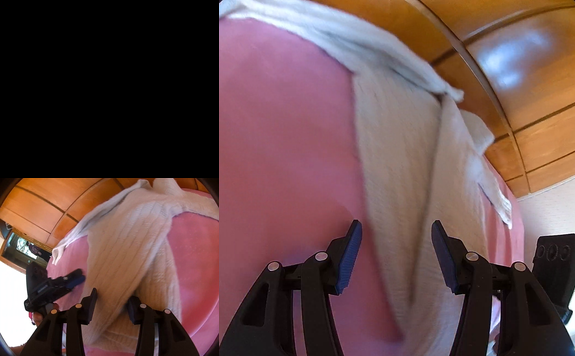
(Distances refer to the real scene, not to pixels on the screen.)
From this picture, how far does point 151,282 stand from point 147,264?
3.1cm

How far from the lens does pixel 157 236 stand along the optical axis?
5.03 inches

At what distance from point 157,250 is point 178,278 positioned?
60mm

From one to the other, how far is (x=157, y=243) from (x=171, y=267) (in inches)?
1.95

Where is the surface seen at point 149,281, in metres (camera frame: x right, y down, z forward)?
(0.066, 0.020, 0.125)

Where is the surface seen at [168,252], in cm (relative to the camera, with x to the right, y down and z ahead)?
(10.0, -2.8, 11.5)

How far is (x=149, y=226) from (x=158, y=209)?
0.070 meters

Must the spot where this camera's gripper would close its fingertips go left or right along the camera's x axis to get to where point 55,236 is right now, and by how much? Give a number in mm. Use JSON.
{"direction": "left", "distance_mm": 614}

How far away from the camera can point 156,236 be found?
128 mm

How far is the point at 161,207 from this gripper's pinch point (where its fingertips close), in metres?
0.227

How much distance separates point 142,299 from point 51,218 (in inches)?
32.25

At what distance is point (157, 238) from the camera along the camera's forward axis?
4.99 inches

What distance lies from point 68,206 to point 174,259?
0.629 metres

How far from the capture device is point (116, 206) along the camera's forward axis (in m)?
0.236

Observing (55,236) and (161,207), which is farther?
(55,236)

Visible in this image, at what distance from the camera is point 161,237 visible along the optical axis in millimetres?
125

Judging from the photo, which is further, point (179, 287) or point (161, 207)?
point (161, 207)

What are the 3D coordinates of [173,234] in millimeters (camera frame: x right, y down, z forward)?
(122, -66, 114)

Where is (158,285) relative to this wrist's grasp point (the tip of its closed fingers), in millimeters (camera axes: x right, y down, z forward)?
(75, -11, -18)

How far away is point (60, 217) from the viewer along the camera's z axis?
19.34 inches

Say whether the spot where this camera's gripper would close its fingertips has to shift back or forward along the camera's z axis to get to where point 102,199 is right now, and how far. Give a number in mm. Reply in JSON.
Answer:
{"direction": "forward", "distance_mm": 219}

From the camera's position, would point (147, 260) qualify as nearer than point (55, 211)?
Yes

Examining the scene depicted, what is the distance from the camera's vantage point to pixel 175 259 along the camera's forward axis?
4.10 inches

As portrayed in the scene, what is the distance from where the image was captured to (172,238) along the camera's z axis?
115 mm

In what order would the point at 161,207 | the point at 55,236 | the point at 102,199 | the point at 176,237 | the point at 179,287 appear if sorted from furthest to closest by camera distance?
the point at 55,236, the point at 102,199, the point at 161,207, the point at 176,237, the point at 179,287

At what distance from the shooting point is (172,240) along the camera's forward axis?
0.373ft

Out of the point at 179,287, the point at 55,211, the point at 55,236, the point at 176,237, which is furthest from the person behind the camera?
the point at 55,236
